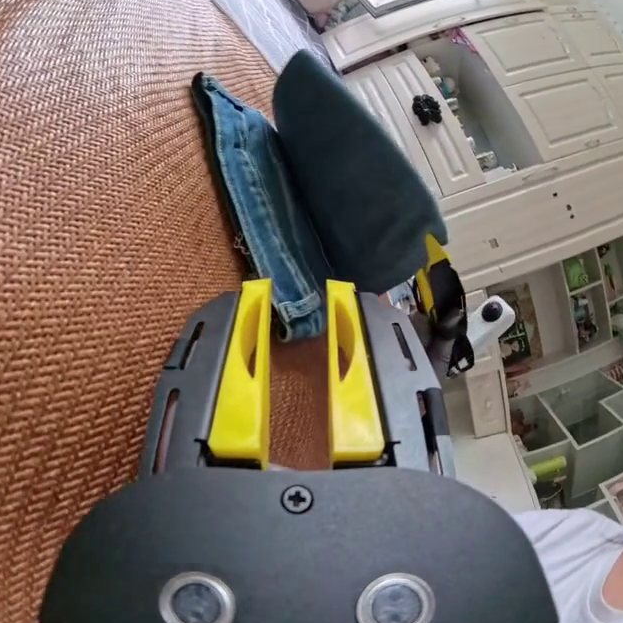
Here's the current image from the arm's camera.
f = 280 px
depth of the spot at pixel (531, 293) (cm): 275
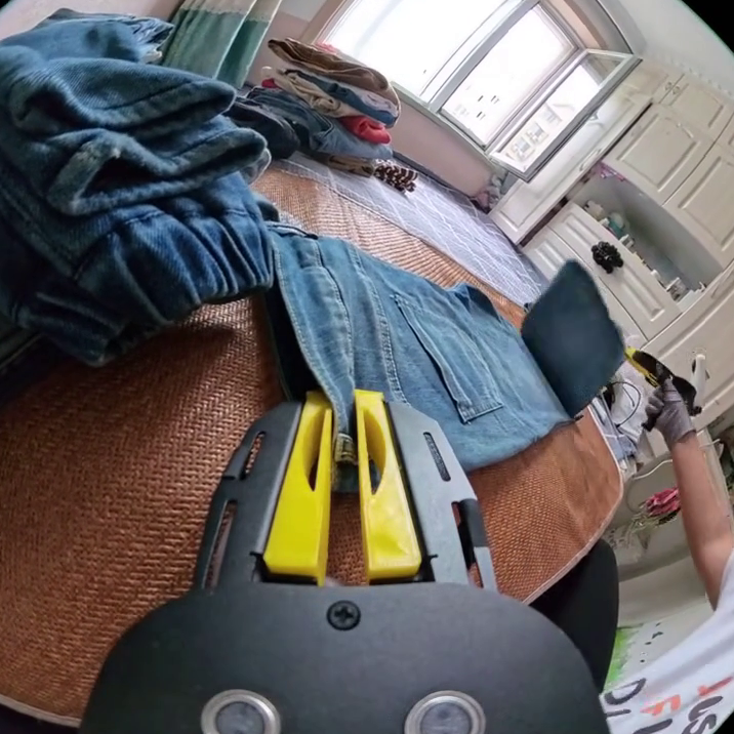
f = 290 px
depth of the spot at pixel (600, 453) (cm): 85
